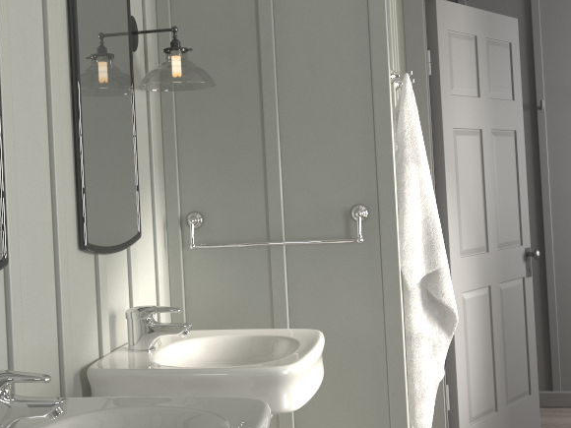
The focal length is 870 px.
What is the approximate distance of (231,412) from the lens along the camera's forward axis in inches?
66.2

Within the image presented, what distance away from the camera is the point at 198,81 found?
2.52 meters

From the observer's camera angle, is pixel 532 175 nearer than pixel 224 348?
No

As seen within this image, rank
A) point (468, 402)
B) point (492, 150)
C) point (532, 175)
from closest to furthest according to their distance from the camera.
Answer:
1. point (468, 402)
2. point (492, 150)
3. point (532, 175)

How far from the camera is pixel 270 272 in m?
2.85

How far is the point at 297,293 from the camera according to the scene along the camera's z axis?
2.84m

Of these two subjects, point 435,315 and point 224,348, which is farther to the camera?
point 435,315

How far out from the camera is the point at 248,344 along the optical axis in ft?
8.32

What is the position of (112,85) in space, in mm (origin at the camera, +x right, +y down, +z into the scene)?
(-481, -359, 2399)

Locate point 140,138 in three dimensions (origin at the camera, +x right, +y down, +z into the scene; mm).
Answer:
(-447, -234, 2662)

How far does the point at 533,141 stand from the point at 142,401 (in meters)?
3.66

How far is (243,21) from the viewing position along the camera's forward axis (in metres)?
2.83

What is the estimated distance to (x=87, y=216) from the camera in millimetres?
2189

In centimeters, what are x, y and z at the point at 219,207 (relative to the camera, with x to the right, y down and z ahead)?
(-22, -2, 287)

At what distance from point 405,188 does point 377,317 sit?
0.42 m

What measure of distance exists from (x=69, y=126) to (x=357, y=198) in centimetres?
102

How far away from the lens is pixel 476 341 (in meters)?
3.97

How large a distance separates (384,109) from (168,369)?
1.14 meters

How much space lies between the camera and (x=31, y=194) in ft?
6.32

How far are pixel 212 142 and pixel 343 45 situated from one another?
532 millimetres

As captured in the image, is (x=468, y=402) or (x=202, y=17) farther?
(x=468, y=402)

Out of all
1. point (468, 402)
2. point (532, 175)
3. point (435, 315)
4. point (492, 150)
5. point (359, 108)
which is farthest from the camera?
point (532, 175)

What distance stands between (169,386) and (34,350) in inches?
13.3
